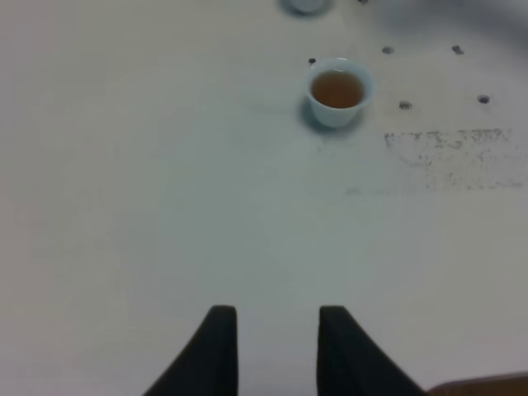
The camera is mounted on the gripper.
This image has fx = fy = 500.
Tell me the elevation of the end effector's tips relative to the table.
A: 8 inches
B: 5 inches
A
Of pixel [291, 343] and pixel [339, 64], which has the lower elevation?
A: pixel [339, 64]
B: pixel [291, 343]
B
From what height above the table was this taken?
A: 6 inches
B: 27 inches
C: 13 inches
C
